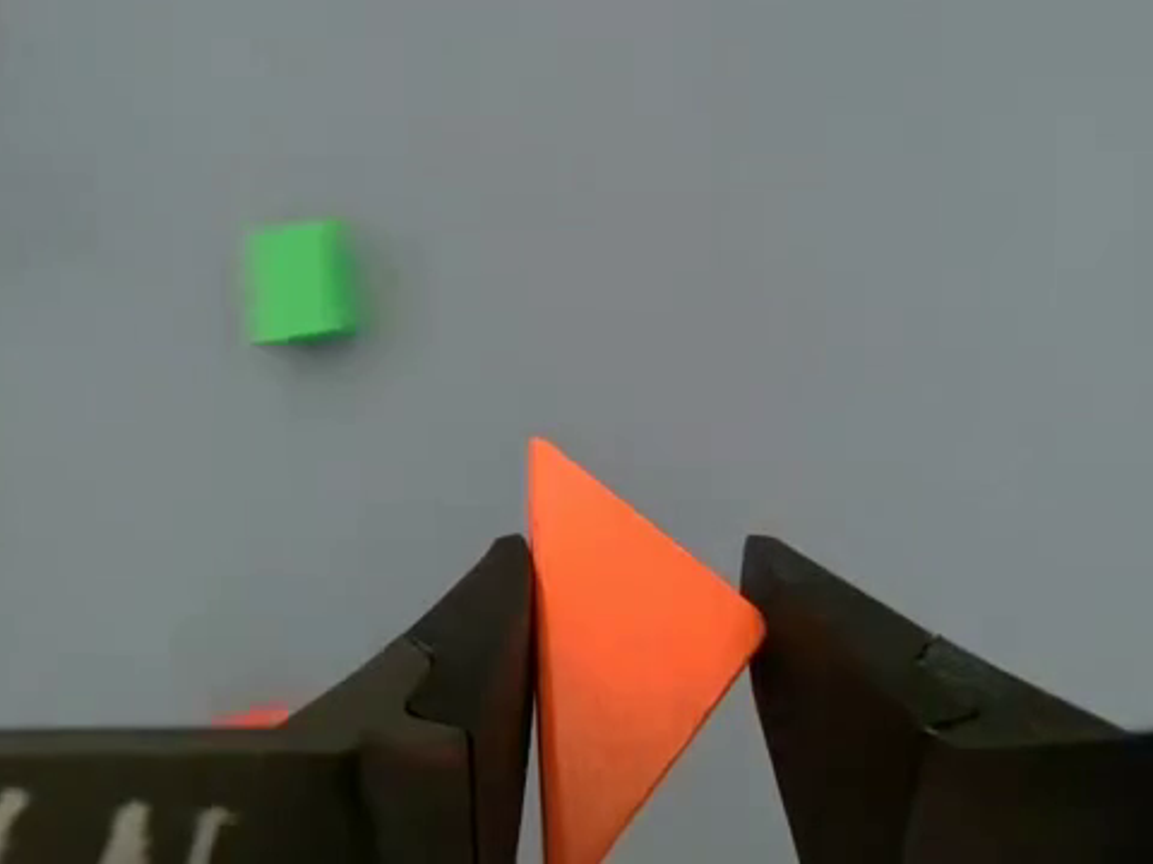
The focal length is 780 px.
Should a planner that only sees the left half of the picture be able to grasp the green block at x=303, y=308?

Yes.

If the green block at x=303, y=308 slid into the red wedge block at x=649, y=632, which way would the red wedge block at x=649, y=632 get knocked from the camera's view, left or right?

Right.

